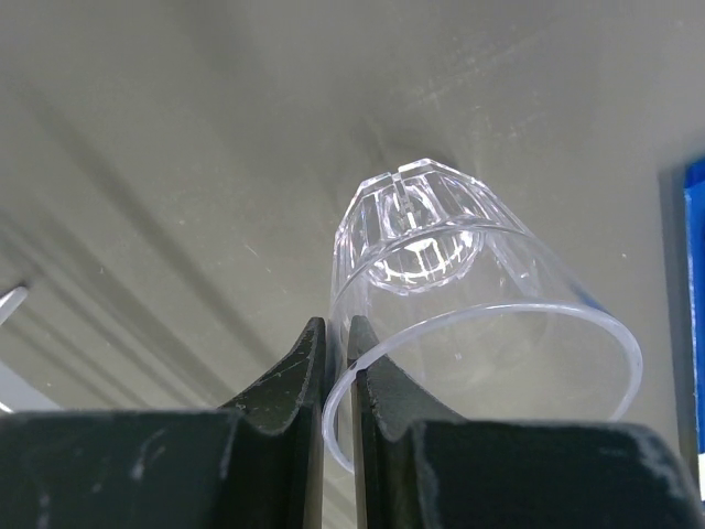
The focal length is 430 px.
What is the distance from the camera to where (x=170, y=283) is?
0.204 meters

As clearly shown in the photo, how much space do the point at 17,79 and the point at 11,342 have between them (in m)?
0.133

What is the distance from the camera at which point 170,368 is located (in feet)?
0.770

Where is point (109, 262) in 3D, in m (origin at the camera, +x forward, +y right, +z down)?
(0.195, -0.110, -0.002)

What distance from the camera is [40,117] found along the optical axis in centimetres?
15.8

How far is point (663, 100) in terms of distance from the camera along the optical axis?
174 mm

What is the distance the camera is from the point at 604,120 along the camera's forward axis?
17.7 cm

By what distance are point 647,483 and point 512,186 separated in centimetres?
17.4

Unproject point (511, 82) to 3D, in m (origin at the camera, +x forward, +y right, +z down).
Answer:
(0.165, 0.062, -0.072)

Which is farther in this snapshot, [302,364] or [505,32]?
[505,32]

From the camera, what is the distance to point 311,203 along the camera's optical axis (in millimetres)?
187

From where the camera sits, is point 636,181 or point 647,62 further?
point 636,181

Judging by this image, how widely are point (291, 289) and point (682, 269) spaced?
20.4cm

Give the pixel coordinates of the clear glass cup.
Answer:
(441, 252)

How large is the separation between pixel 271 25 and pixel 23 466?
153 millimetres

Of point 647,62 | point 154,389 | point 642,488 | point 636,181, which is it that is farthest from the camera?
point 154,389

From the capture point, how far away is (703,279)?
0.701 feet

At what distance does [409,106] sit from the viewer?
0.167 m
